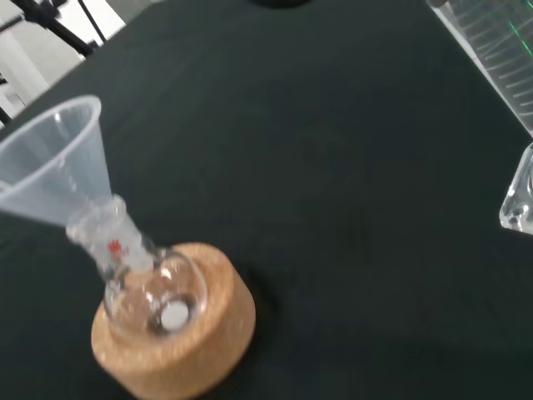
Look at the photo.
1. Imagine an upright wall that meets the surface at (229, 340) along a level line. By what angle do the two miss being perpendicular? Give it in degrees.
88
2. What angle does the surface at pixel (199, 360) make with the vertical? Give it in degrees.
3
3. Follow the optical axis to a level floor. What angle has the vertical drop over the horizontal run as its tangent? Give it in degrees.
36
